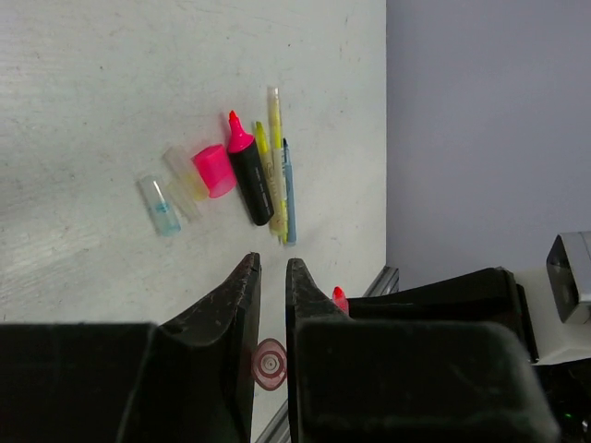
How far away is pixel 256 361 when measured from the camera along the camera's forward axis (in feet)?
0.377

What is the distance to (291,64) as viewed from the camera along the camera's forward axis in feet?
1.128

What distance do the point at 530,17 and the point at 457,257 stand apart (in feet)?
1.338

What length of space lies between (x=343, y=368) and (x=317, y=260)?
0.410 metres

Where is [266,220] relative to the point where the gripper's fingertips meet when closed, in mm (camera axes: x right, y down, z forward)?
(-14, -21, 165)

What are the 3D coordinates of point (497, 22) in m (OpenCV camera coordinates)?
(0.317, -0.308, 0.545)

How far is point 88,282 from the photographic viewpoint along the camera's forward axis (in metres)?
0.193

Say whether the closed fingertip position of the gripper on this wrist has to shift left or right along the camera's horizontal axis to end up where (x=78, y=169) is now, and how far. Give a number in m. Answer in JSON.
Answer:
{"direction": "left", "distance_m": 0.102}

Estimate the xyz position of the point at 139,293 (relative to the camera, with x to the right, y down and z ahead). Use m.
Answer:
(-0.092, 0.043, 0.223)

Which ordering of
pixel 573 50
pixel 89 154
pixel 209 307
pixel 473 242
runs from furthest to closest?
1. pixel 473 242
2. pixel 573 50
3. pixel 89 154
4. pixel 209 307

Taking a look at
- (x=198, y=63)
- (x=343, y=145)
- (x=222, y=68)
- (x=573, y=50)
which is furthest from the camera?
(x=573, y=50)

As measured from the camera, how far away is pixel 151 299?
232mm

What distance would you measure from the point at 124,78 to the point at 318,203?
0.863 ft

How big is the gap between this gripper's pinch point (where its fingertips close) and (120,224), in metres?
0.109

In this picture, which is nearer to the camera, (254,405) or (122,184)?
(122,184)

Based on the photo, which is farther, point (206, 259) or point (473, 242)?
point (473, 242)

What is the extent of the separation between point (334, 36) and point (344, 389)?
453 mm

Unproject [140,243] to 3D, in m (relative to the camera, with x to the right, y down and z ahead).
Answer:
(-0.090, 0.011, 0.220)

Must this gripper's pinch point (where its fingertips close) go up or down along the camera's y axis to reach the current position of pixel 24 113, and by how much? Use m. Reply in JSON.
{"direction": "up", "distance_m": 0.066}

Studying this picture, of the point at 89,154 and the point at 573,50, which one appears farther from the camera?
the point at 573,50

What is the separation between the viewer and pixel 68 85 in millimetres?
175

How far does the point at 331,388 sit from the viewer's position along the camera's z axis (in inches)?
1.22

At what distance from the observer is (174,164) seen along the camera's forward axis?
0.228m

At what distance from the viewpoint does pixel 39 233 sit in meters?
0.170

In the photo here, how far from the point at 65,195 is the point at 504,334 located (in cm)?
19.7

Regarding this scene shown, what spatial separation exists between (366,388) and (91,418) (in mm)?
24

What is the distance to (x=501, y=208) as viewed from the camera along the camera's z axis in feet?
2.062
